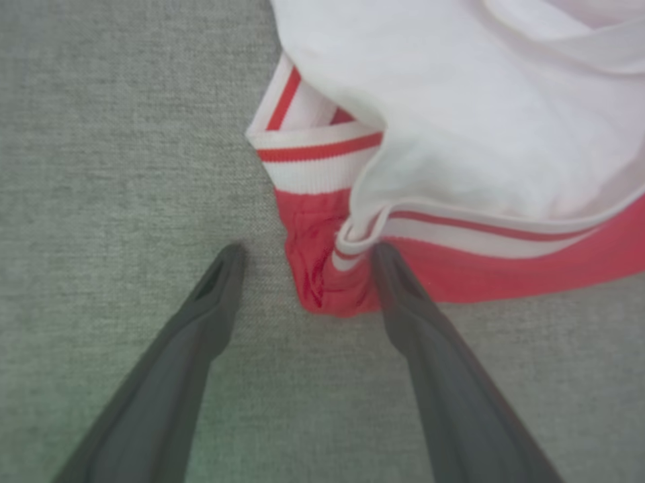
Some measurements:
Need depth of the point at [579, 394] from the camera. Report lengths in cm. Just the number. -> 11.3
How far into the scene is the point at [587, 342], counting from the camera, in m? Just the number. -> 0.114
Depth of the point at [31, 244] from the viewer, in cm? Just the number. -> 9.0
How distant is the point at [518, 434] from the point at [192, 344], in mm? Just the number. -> 63
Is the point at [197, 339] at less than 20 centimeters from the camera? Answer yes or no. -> yes
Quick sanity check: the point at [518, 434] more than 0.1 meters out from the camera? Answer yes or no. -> no
